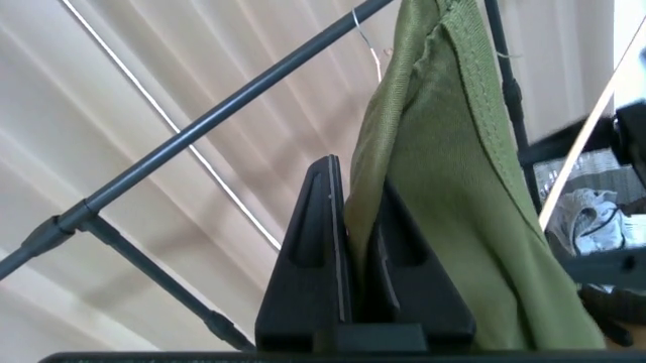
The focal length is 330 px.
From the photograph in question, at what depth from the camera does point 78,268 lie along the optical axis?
2.285 feet

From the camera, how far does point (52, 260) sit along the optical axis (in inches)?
26.19

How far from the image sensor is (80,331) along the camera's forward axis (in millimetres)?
729

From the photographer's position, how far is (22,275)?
2.105ft

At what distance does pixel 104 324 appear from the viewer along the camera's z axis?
2.478ft

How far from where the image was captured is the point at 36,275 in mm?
652

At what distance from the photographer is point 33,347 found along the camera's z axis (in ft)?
2.251
